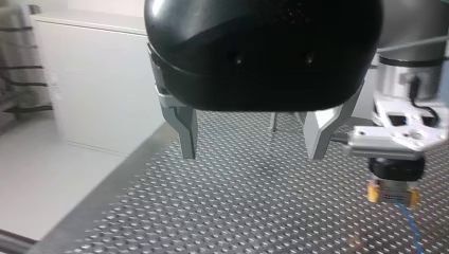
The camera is 35.6 centimetres above the table.
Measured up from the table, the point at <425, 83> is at 23.8 centimetres.
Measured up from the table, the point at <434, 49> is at 27.7 centimetres.
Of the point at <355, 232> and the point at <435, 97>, the point at <355, 232> is lower.
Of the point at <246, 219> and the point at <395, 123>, the point at <246, 219> is lower.
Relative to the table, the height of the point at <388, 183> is 8.1 centimetres.
